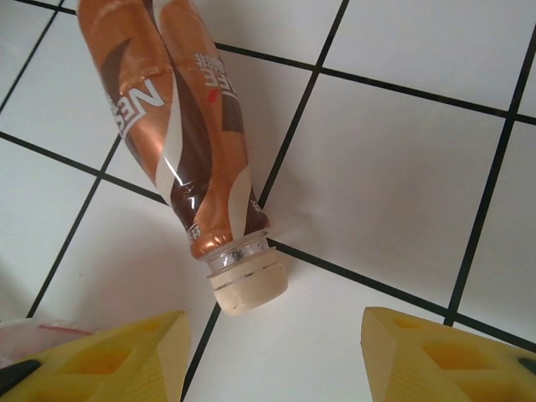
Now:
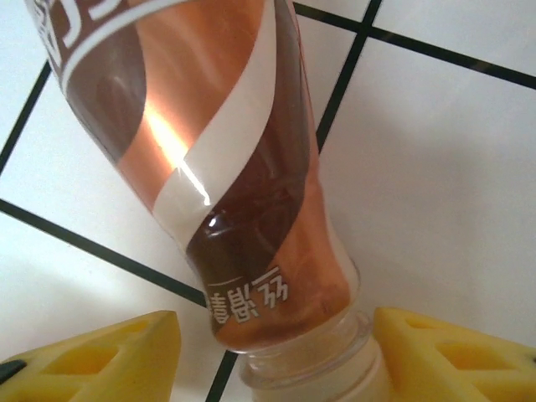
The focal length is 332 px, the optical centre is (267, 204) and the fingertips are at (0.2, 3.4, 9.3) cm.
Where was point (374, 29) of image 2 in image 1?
[323, 68]
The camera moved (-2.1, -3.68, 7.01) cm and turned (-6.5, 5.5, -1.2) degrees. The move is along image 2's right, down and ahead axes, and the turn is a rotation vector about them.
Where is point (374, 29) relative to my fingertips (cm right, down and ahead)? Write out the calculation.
In image 1: (323, 68)
Lens distortion: small
Without the rotation = (323, 68) rotated by (6.5, -5.5, 1.2) degrees = (296, 25)
Shift in x = 296 - 374 = -78 px
Pixels from centre = 296 - 267 = 29 px
Depth = (focal length * move right - pixels from centre * move ahead) / shift = (332 * (-2.1) - 29 * 7.01) / (-78) = (-697.2 - 203.29) / (-78) = -900.49 / (-78) = 11.5 cm
Right of the camera = (x - centre x) * depth / focal length = (374 - 267) * 11.5 / 332 = 3.7 cm
Down from the camera = (y - centre y) * depth / focal length = (29 - 204) * 11.5 / 332 = -6.1 cm
From the fingertips = (right, down, depth) - fingertips = (3.7, -6.1, 11.5) - (0.2, 3.4, 9.3) = (3.5, -9.5, 2.2) cm
Between the fingers? no
